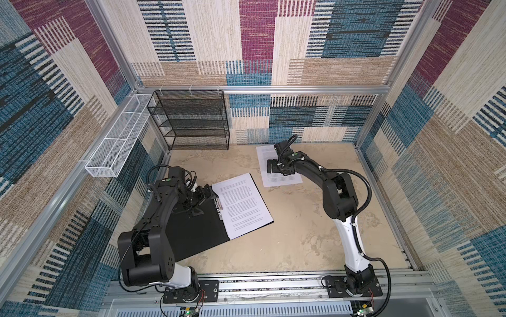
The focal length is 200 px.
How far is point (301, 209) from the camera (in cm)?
95.6
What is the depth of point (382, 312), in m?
0.70
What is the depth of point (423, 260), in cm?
80.3
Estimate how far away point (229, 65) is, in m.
0.89
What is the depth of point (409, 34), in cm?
80.6
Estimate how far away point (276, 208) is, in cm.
95.7
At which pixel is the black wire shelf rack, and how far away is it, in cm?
(187, 120), 112.3 cm
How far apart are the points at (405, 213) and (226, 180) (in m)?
0.86
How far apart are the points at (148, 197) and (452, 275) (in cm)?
131.6
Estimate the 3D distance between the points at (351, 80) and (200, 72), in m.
0.72
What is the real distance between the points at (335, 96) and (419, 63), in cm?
34.3
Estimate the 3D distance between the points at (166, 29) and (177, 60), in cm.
11.7
